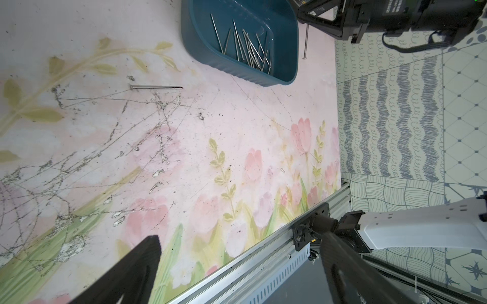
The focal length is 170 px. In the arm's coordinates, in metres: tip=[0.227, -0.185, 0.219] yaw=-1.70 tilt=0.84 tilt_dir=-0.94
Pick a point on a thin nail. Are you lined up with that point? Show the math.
Thin nail: pixel (210, 14)
Where the gripper would land if it went straight down: (153, 193)
Error right in the image ≈ 0.081 m
Error up in the image ≈ 0.291 m
Image right, in the arm's axes = (cos(yaw), sin(yaw)) = (cos(-1.70), sin(-1.70)) = (-0.129, -0.992)
Image up, in the arm's axes = (-sin(yaw), cos(yaw)) = (0.992, -0.129)
Move = error right × image right + error up × image up = 0.081 × (-0.129, -0.992) + 0.291 × (0.992, -0.129) = (0.278, -0.118) m
New position = tip + move = (0.227, -0.185) + (0.278, -0.118) = (0.505, -0.303) m
Length of the move = √(0.278² + (-0.118)²) = 0.302 m
Lined up (within 0.02 m)? 0.302 ≥ 0.02, so no
